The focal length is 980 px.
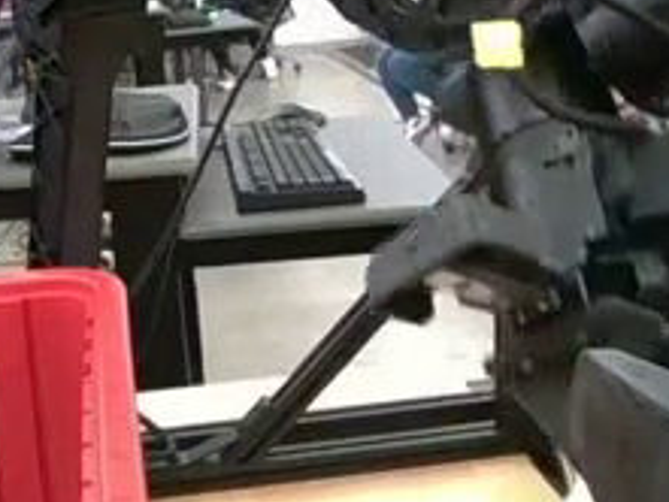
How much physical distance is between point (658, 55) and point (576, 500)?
43.0cm

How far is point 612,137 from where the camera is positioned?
1.228 ft

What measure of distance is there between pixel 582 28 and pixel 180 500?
476 millimetres

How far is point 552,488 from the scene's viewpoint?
74.2cm

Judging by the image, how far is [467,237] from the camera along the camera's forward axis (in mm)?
319

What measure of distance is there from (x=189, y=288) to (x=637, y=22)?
36.26 inches

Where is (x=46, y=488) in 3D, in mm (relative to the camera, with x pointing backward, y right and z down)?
(-618, -186, 154)

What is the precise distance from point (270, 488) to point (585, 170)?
1.448ft

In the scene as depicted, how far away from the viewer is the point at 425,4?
0.41 meters

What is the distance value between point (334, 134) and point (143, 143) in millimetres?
395

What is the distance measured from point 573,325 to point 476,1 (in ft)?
0.44

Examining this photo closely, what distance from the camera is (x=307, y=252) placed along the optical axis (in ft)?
3.83

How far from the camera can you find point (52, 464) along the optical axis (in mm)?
613

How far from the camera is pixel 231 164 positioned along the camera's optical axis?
1.33m

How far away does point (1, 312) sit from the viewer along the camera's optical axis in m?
0.58

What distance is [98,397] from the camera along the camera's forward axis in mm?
443

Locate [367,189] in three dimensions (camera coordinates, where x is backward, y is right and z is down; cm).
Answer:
(-123.3, 3.6, -7.8)

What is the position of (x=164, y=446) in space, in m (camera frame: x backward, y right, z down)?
(-0.746, -0.132, 0.149)
